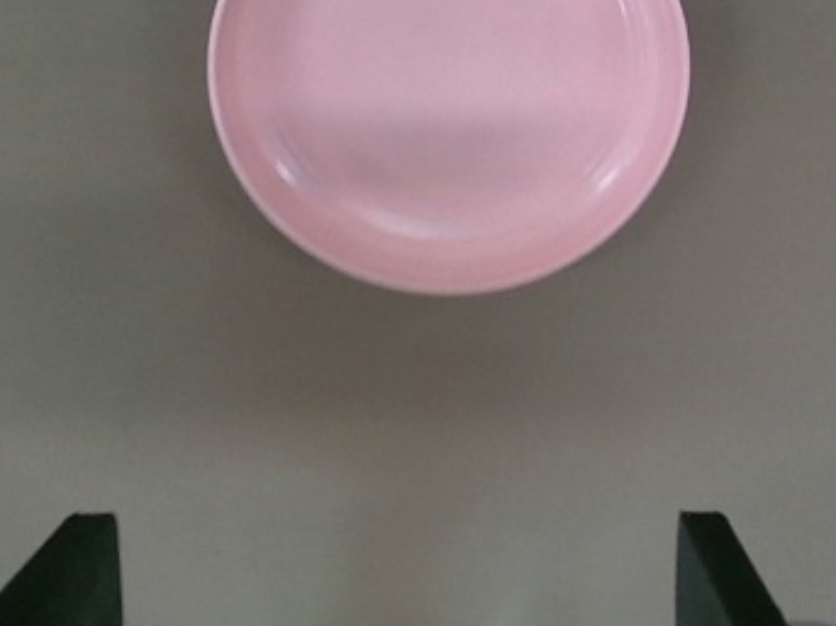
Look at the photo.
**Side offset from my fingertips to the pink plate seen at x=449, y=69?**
Right by 0.5 cm

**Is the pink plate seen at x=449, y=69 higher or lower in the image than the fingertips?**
Higher

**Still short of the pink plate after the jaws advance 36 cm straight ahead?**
No

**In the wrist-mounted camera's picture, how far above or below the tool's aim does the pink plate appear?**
Up by 8.7 cm

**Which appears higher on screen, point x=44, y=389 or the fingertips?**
Point x=44, y=389

